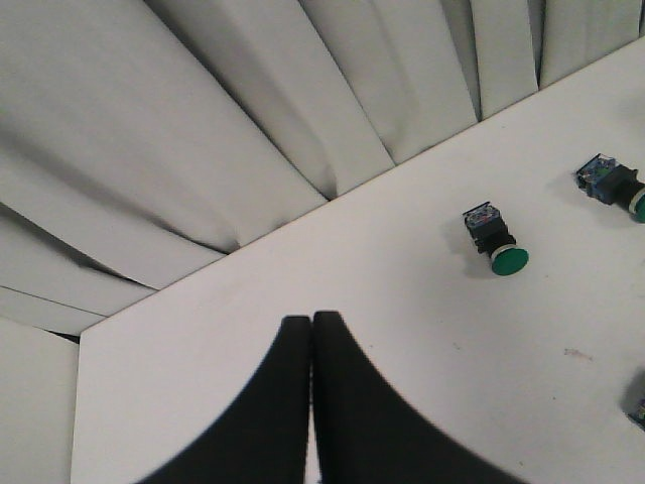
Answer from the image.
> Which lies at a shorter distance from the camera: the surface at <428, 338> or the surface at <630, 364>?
the surface at <630, 364>
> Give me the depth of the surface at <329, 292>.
60.2 cm
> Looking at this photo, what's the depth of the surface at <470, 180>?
59.4 cm
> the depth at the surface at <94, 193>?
52.7 cm
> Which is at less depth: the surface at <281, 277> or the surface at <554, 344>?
the surface at <554, 344>
